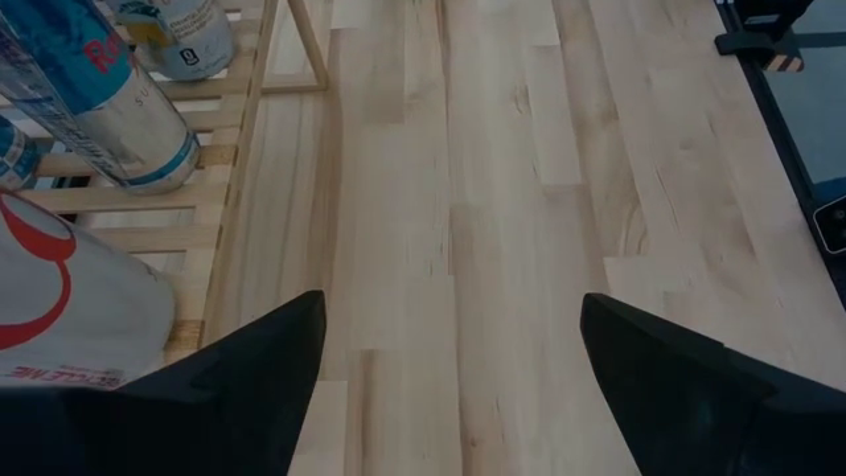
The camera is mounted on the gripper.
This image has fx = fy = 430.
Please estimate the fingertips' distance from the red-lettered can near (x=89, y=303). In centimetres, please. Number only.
14.1

